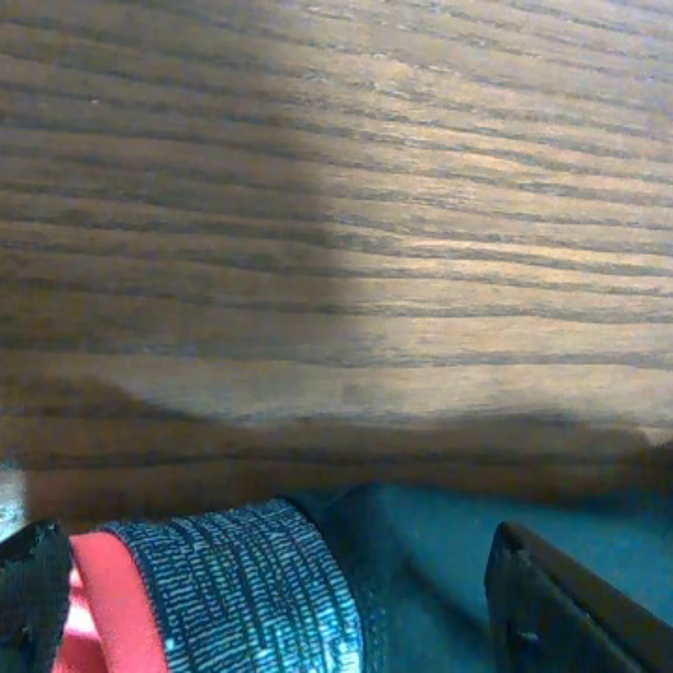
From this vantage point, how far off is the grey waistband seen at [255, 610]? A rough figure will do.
The depth is 10 cm.
